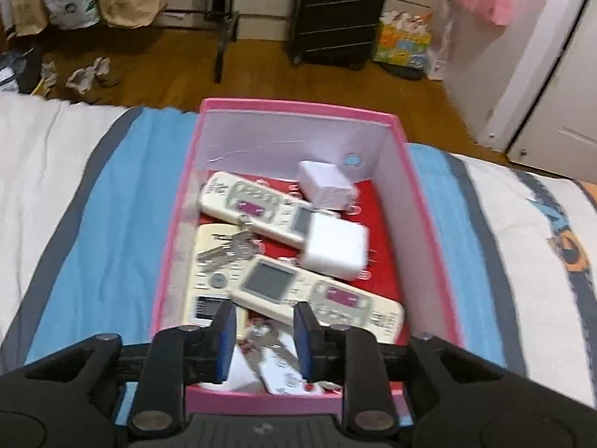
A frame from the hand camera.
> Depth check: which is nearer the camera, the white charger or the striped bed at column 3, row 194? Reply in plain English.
It's the white charger.
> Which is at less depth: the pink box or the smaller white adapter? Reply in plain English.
The pink box, I think.
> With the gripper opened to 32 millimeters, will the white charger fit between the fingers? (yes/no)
No.
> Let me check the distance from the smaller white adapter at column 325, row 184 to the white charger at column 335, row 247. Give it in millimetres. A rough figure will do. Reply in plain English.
About 82 millimeters, straight-line.
